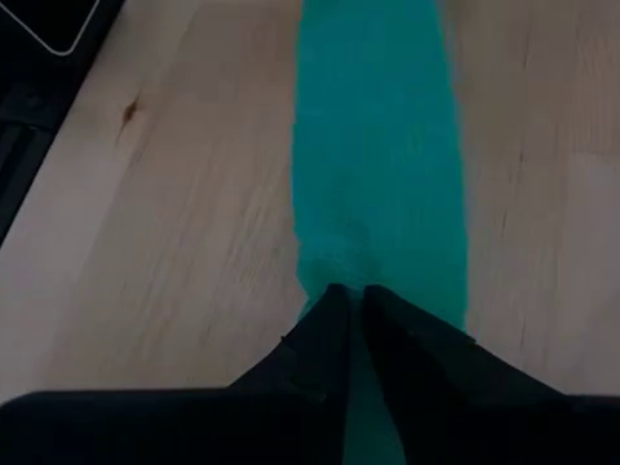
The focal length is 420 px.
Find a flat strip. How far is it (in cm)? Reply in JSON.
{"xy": [381, 266], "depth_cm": 10.1}
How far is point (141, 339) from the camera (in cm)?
9.8
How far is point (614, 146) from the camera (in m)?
0.097
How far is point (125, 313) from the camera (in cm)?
10.0
